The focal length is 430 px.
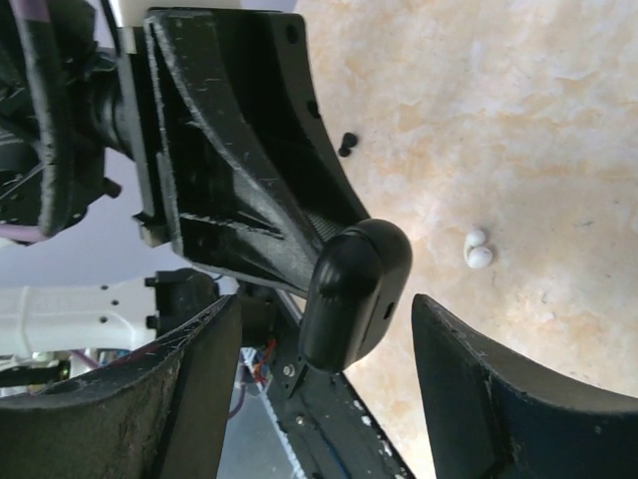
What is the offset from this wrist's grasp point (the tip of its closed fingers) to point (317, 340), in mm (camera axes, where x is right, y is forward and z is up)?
(-3, 6, -15)

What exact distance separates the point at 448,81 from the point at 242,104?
0.770ft

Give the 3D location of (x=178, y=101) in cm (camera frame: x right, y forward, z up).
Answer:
(-5.3, 16.5, 5.2)

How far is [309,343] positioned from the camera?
0.517ft

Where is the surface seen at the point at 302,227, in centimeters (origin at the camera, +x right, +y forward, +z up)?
(-0.6, 16.1, 0.5)

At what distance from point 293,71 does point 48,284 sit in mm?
692

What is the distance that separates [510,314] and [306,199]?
179mm

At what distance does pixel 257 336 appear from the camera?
1.695 ft

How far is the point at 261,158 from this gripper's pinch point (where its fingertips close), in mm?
59

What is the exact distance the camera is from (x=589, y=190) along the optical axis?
9.99 inches

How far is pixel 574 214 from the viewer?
0.259m

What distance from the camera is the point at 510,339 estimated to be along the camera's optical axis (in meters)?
0.284

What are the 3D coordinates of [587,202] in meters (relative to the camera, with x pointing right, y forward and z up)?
(0.164, 0.254, 0.023)

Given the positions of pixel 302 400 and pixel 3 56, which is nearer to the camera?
pixel 3 56

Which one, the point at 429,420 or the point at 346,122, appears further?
the point at 346,122

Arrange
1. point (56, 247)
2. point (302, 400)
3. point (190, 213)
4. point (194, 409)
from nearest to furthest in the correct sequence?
point (194, 409)
point (190, 213)
point (302, 400)
point (56, 247)

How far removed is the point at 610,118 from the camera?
248 mm

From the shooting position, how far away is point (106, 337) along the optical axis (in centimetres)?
42.1

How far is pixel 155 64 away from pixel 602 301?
0.257 meters

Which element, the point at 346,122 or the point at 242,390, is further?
the point at 242,390

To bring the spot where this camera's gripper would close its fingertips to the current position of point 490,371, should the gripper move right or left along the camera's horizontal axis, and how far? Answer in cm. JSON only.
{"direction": "right", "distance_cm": 3.0}

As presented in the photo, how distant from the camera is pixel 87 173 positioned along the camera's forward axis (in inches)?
9.88

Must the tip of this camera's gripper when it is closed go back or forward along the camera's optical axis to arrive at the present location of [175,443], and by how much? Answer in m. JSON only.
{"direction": "back", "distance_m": 0.063}

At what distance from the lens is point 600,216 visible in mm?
246

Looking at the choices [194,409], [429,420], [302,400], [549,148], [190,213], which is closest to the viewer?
[194,409]

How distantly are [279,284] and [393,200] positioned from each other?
0.242 m

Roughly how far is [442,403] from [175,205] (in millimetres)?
129
